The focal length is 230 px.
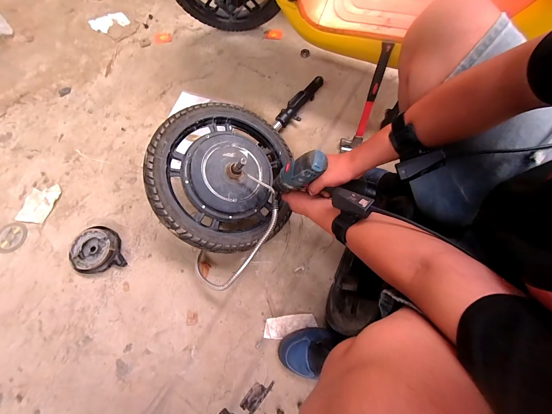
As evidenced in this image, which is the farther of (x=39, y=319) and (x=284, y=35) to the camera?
(x=284, y=35)

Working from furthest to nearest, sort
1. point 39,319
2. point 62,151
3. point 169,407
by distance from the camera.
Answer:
1. point 62,151
2. point 39,319
3. point 169,407

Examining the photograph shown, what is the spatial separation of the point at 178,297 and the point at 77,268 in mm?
281

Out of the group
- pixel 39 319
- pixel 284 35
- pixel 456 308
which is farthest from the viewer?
pixel 284 35

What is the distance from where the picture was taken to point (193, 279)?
63.7 cm

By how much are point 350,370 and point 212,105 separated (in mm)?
602

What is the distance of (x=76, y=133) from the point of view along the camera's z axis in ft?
2.639

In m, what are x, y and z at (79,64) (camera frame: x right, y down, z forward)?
(-0.771, -0.560, 0.915)

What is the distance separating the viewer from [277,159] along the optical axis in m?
0.665

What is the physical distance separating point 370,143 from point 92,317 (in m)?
0.792

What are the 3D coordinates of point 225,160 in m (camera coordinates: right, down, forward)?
(-0.124, -0.113, 0.573)

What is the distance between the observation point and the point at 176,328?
1.971 ft

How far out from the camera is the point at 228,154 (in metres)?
0.578

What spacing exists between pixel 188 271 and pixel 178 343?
0.585ft

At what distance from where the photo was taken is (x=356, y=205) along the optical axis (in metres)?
0.371

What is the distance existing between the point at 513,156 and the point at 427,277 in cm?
26.2

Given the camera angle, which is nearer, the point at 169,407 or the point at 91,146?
the point at 169,407

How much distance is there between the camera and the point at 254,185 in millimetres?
594

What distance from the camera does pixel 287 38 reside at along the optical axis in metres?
0.950

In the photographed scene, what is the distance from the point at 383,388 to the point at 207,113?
0.604 meters

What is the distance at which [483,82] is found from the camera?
0.303m

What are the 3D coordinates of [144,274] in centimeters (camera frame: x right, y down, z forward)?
(-36.6, 18.7, 64.9)

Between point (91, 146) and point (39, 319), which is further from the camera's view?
point (91, 146)
